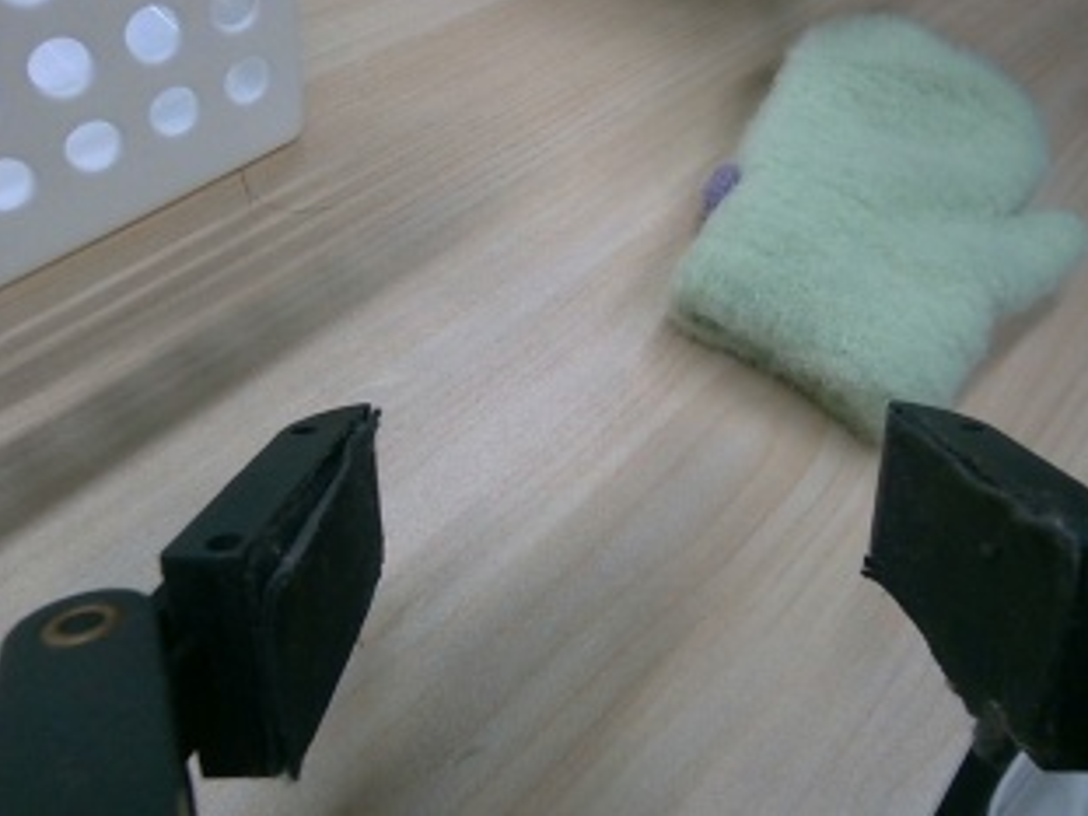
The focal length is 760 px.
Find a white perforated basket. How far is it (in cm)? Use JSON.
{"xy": [68, 96], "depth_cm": 11.6}
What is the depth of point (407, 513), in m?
0.127
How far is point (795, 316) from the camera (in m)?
0.142
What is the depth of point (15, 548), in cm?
11.2
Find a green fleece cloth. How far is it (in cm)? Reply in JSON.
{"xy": [872, 246], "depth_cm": 15.2}
